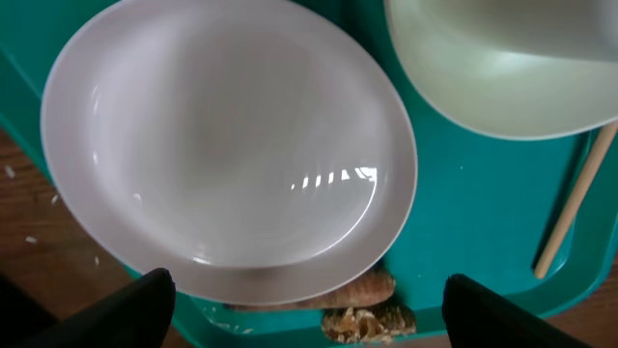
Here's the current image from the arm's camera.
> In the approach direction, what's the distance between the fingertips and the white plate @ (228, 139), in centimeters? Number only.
8.3
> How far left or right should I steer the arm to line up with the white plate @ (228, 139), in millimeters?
42 left
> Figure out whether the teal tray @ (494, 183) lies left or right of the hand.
right
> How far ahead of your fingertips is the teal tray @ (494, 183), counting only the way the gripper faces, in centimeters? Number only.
9.2
